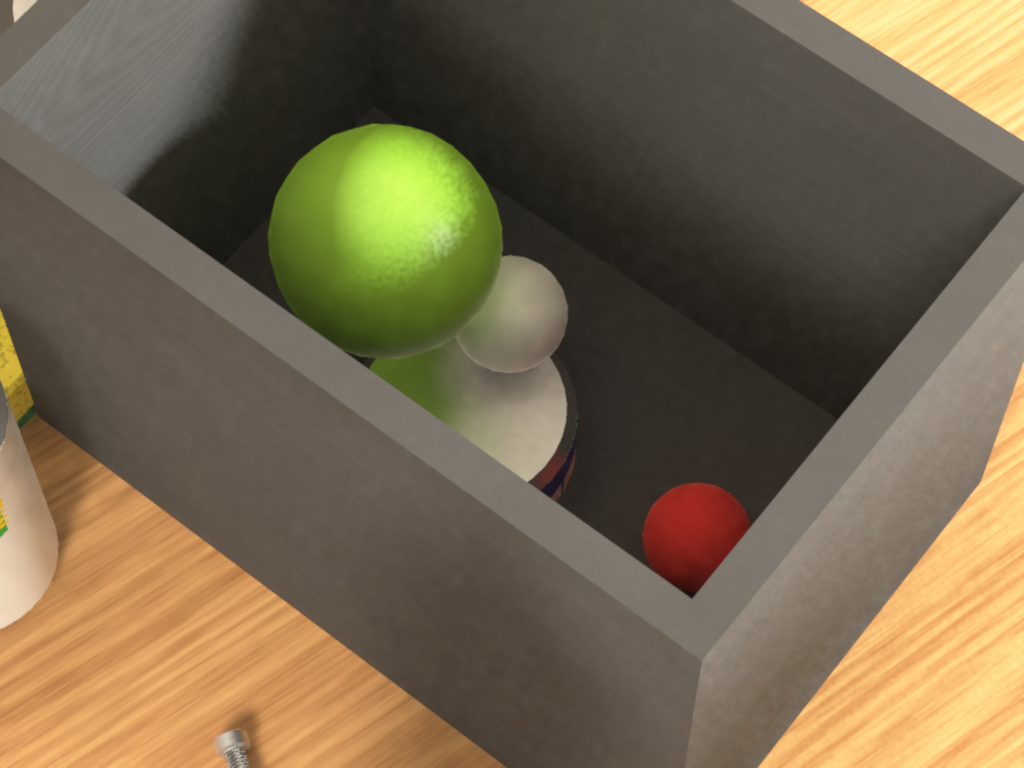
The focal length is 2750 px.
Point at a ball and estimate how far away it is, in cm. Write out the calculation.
Location: (517, 319)
Endpoints: (490, 369), (547, 271)
Apparent size = sqrt((547 - 490)**2 + (369 - 271)**2) = 113 px
Real size ~ 4.1 cm
Distance = focal length * real size / apparent size = 2750 * 4.1 / 113 = 99.8 cm
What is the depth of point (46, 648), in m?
1.013
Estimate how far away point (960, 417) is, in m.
0.909
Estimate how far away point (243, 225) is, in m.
1.077
